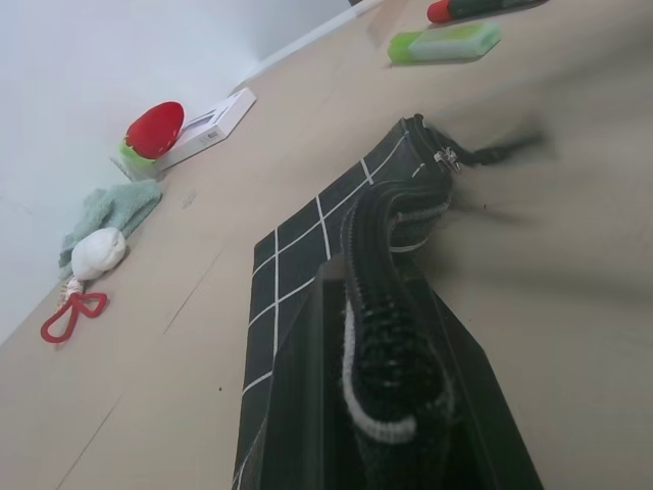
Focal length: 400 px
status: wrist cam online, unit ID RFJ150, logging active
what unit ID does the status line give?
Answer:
RFJ150
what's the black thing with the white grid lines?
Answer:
a zippered fabric pouch
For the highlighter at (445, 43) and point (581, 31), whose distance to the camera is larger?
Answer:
Looks like the highlighter at (445, 43).
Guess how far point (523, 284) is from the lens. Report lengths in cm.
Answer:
Approximately 13.2 centimetres.
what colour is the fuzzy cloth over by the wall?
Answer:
The cloth is a pale blue-green.
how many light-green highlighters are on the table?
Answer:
There is one light-green highlighter.
